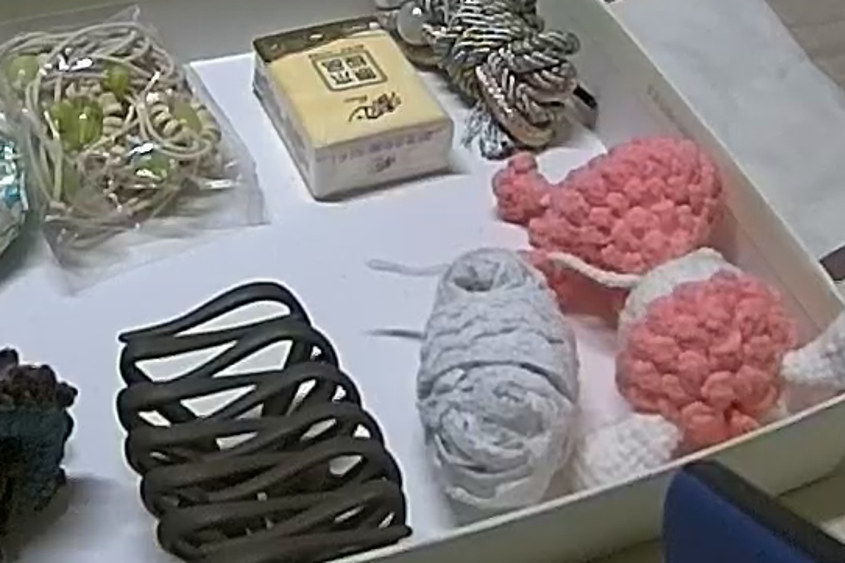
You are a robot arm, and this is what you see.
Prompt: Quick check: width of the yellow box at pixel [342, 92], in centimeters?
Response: 5.8

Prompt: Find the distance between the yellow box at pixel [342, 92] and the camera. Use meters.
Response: 0.426

